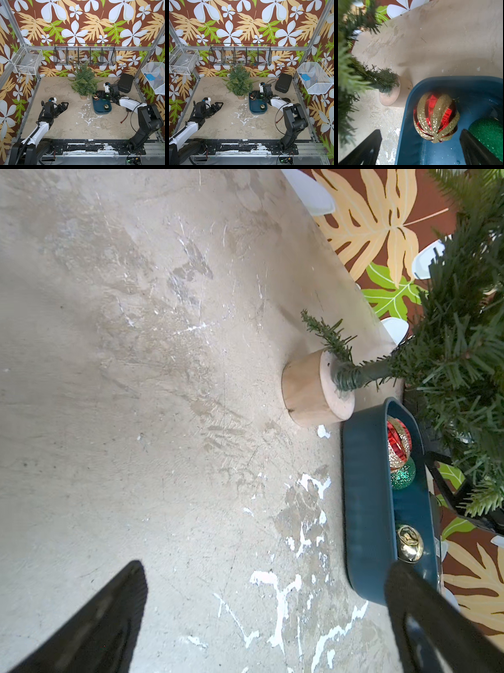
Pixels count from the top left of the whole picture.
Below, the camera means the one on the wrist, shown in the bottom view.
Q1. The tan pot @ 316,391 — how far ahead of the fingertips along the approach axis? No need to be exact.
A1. About 0.20m

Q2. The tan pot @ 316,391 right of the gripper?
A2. Yes

